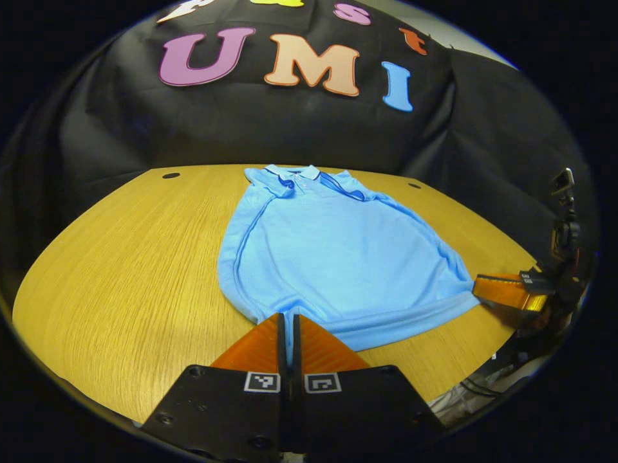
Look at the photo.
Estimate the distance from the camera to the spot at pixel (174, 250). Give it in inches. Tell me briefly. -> Somewhere near 8.6 inches.
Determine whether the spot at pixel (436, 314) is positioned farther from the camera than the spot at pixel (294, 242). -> No
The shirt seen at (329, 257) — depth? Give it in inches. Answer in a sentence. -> It's roughly 10.1 inches from the lens.
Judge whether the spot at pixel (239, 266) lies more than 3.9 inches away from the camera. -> Yes
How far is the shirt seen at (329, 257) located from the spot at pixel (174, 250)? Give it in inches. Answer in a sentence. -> It comes to 7.9 inches.
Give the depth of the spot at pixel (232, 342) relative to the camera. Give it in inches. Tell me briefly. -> About 5.2 inches.
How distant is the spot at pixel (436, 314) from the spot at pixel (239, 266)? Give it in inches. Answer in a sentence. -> It's about 8.9 inches.
